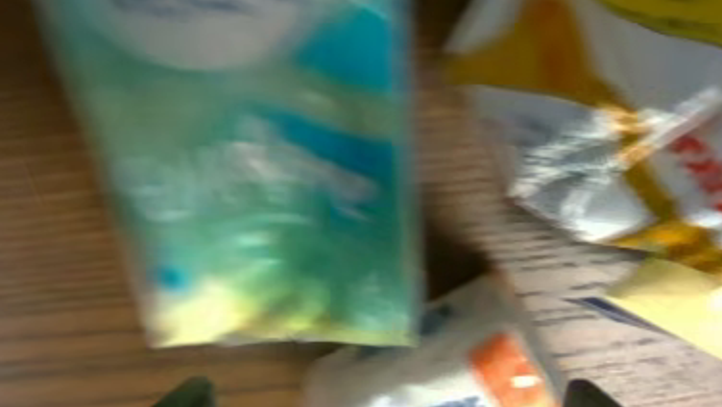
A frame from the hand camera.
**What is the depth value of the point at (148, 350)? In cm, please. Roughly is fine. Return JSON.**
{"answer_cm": 15}

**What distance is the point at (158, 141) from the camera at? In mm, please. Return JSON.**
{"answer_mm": 99}

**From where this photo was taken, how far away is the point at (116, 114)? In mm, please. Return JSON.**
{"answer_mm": 98}

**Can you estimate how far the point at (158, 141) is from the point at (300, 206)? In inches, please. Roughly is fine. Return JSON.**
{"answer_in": 1}

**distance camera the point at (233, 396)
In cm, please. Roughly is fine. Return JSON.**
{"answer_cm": 16}

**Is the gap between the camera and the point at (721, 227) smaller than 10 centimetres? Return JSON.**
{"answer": true}

